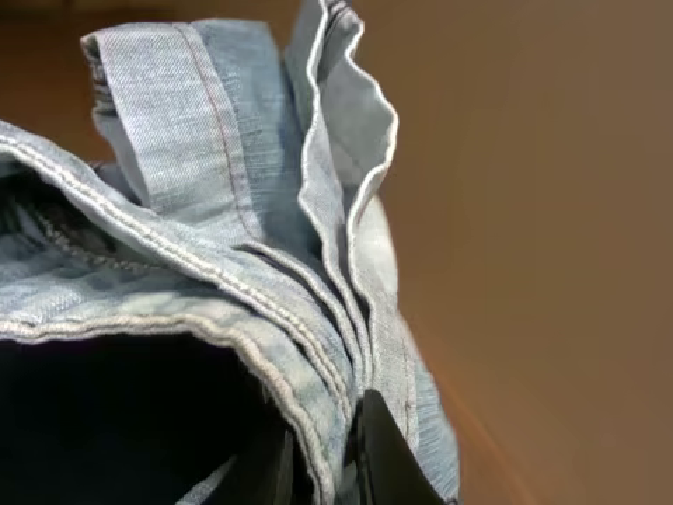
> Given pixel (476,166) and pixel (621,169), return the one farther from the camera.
pixel (476,166)
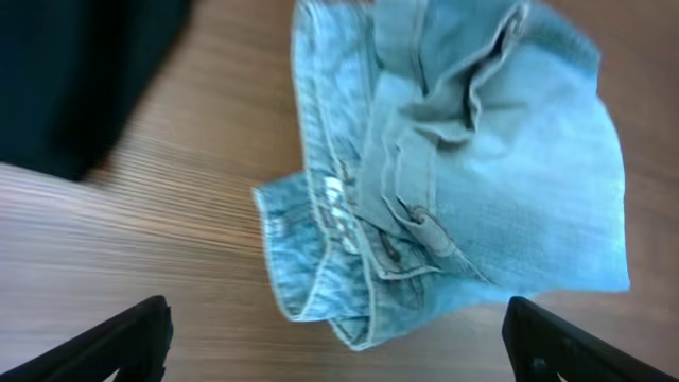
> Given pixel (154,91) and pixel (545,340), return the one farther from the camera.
pixel (154,91)
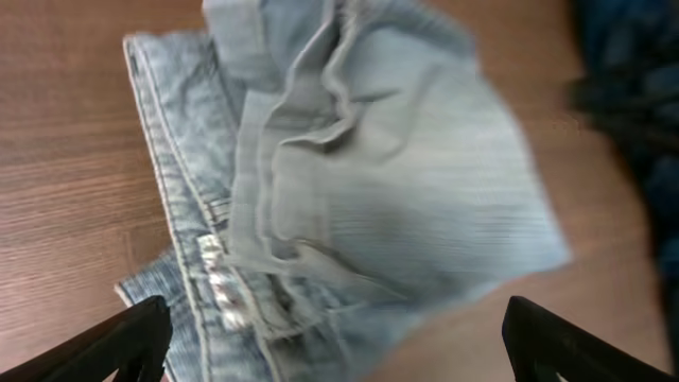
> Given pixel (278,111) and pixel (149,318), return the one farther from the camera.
pixel (278,111)
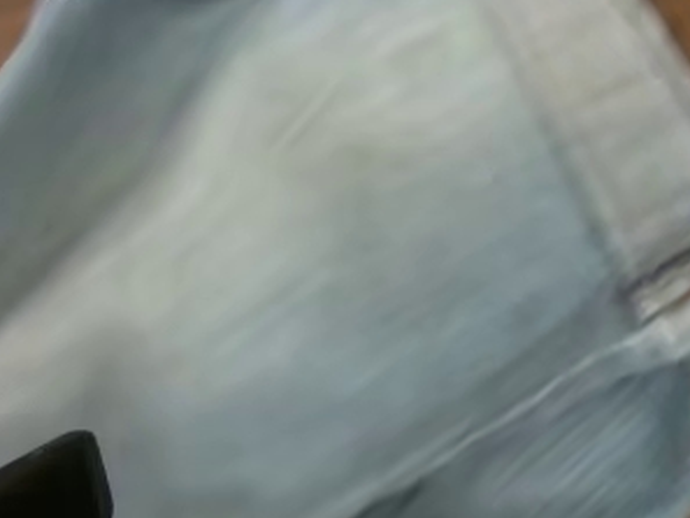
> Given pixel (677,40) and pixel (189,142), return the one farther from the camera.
pixel (189,142)
